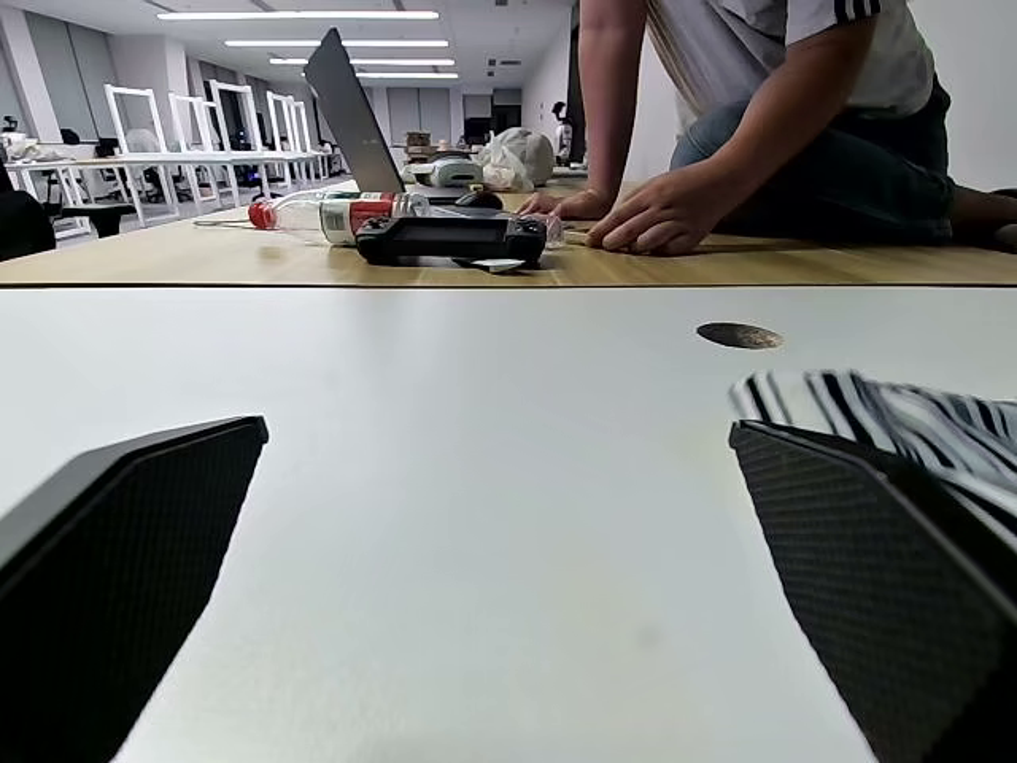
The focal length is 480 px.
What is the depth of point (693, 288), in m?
0.426
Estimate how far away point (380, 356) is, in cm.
28.5
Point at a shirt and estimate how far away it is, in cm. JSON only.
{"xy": [719, 46], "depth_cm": 74.9}
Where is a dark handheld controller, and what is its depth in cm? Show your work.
Position in the image: (386, 239)
Endpoints: (356, 242), (545, 242)
Apparent size = 545 - 356 = 189 px
True size ~ 19.5 cm
Distance = focal length * true size / apparent size = 480 * 19.5 / 189 = 49.5 cm
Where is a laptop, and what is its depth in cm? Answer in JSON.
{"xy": [329, 72], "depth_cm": 62.4}
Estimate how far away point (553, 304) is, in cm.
38.3
